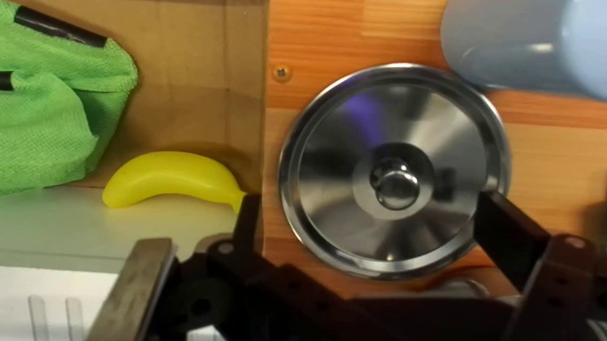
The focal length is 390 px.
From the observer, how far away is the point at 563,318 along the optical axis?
0.247 feet

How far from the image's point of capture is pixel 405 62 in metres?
0.159

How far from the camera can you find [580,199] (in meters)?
0.175

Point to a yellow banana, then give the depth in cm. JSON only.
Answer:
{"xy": [173, 176], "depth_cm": 26.3}

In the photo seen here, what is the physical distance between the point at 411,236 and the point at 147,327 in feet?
0.421

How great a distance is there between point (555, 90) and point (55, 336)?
0.244 m

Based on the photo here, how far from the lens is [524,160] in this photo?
0.560 feet

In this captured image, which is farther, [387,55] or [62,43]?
[62,43]

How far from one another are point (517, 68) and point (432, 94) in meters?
0.051

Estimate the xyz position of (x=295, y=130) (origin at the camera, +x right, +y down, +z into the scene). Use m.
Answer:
(-0.003, -0.017, 0.167)

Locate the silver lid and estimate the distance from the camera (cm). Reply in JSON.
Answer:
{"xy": [347, 201], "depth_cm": 17.6}

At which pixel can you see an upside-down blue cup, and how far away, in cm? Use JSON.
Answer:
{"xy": [512, 33], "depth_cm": 10.6}

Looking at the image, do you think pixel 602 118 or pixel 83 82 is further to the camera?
pixel 83 82

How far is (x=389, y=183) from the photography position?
173 millimetres

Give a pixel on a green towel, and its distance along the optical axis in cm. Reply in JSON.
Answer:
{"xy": [31, 120], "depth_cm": 23.0}

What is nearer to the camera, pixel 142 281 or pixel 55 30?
pixel 142 281

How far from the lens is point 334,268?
185 mm

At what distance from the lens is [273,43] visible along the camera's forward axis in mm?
159

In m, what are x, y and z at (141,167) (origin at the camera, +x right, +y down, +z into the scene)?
(-0.108, -0.002, 0.262)

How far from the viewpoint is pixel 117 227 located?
0.784ft

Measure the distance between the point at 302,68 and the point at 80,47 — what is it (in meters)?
0.162
